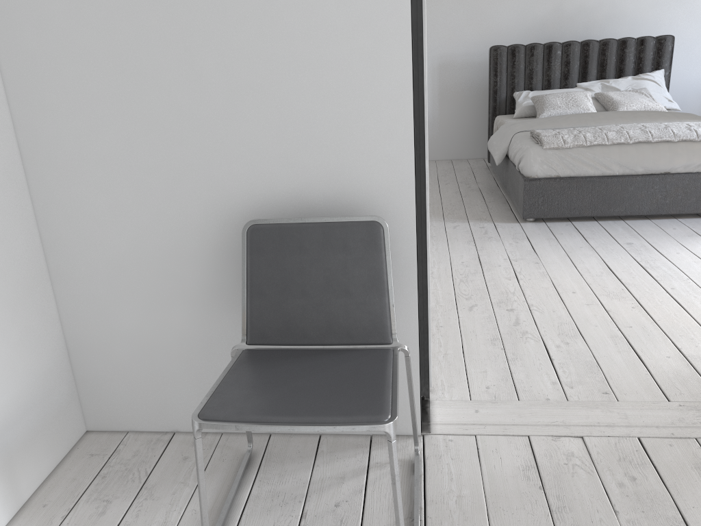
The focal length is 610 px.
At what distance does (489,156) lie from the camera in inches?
242

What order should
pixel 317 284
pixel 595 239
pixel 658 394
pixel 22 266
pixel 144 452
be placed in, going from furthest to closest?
pixel 595 239 → pixel 658 394 → pixel 144 452 → pixel 22 266 → pixel 317 284

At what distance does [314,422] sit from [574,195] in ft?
10.9

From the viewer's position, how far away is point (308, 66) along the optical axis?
66.1 inches

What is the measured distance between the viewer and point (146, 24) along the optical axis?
1.69m

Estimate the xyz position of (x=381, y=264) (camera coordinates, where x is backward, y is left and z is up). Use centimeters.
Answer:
(-170, -9, -1)

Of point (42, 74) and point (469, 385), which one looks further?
point (469, 385)

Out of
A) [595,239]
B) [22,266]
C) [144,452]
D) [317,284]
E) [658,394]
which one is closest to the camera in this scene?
[317,284]

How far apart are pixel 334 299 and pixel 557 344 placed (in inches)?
50.5

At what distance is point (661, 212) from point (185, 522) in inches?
145

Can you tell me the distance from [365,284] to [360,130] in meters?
0.44

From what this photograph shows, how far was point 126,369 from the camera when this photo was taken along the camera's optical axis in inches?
81.8

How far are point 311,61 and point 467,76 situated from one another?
5.07 m

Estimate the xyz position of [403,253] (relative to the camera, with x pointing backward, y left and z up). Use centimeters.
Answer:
(-183, -16, 2)

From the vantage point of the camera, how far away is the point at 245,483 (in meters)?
1.86

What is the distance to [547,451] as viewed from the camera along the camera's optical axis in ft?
6.30

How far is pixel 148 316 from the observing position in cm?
200

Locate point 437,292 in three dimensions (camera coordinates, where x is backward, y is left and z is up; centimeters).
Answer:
(-318, -45, -17)

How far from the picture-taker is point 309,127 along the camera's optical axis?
1.73 m

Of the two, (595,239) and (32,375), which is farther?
(595,239)

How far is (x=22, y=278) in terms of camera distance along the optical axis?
185 centimetres

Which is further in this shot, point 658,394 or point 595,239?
point 595,239

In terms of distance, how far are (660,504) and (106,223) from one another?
1819 mm
